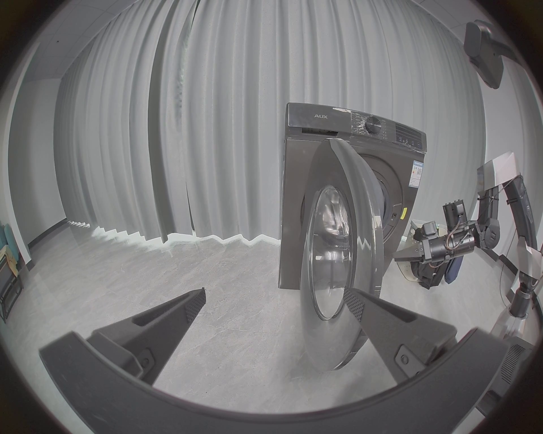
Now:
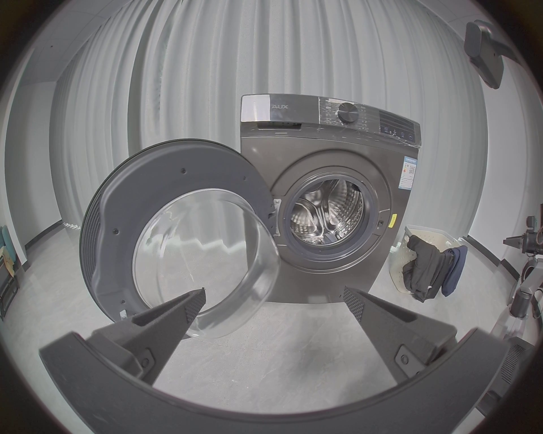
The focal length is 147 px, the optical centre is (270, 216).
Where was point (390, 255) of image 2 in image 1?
[396, 249]
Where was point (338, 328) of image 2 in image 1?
hidden
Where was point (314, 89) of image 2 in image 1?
[332, 96]
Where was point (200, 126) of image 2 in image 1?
[224, 125]
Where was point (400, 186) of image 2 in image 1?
[410, 184]
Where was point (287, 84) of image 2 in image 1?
[307, 91]
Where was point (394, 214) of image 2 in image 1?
[405, 208]
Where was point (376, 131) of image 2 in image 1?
[393, 140]
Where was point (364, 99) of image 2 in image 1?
[374, 105]
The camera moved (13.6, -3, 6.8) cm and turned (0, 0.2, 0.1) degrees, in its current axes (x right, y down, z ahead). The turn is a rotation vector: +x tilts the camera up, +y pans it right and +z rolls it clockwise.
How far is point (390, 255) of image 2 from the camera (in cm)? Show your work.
Same point in image 1: (396, 249)
Lens distortion: too large to triangulate
Depth ≈ 96.9 cm
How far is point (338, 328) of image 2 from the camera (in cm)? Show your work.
Same point in image 1: hidden, so can't triangulate
Depth ≈ 52.3 cm
